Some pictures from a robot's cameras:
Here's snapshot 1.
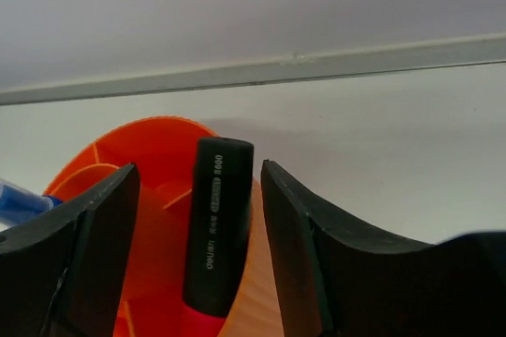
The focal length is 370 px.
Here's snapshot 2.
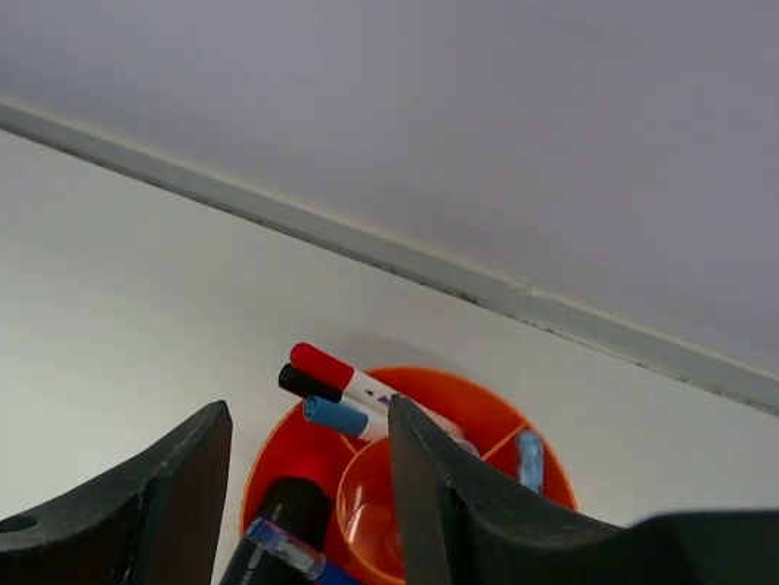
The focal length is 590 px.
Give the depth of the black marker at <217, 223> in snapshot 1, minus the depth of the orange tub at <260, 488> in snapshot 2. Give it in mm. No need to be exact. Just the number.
-116

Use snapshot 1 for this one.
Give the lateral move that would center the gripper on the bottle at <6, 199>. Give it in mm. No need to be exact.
left 75

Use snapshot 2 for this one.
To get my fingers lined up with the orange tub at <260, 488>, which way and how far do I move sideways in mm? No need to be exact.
left 26

